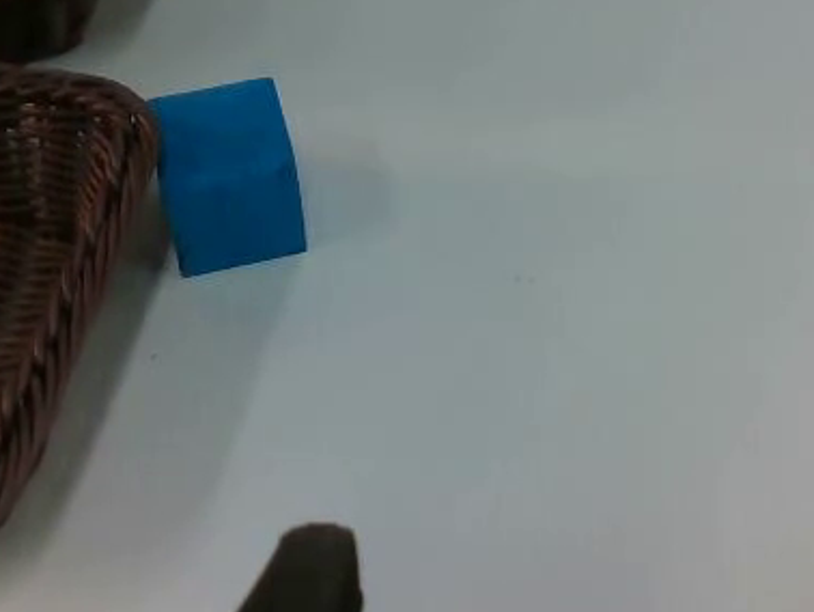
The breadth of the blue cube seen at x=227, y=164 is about 4.7 centimetres.
